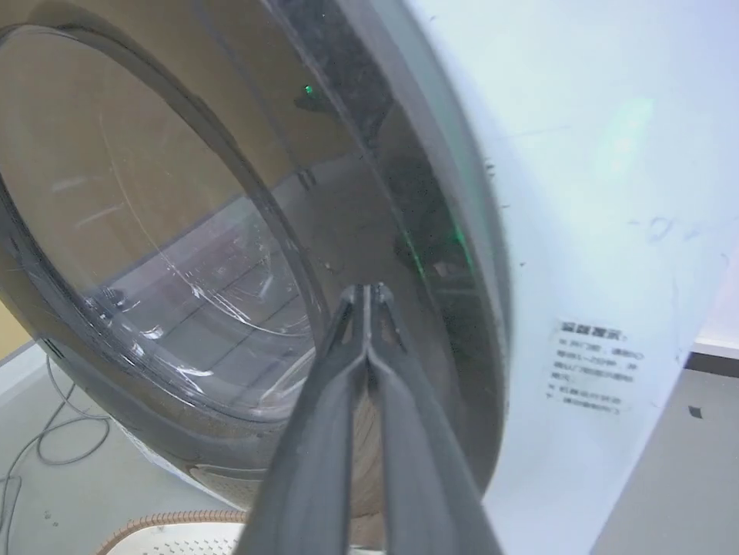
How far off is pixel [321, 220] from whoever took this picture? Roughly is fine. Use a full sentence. The scene depth at pixel [321, 220] is 12 centimeters.
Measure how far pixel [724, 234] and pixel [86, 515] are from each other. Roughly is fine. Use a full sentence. Pixel [724, 234] and pixel [86, 515] sit about 86 centimeters from each other.
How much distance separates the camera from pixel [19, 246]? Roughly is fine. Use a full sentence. Measured from the camera, pixel [19, 246] is 30 centimeters away.
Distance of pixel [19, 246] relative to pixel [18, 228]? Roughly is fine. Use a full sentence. The distance separating pixel [18, 228] and pixel [19, 246] is roughly 2 centimeters.
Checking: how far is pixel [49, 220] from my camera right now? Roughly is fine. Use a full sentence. The z-distance from the camera to pixel [49, 220] is 30 centimeters.
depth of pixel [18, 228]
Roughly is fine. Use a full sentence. Relative to the camera, pixel [18, 228] sits at a depth of 30 centimeters.
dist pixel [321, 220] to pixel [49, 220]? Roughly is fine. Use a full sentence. In the real scene, pixel [321, 220] and pixel [49, 220] are separated by 30 centimeters, point to point.
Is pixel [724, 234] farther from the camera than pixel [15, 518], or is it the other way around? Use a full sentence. Comparing pixel [724, 234] with pixel [15, 518], the object at greater depth is pixel [15, 518].
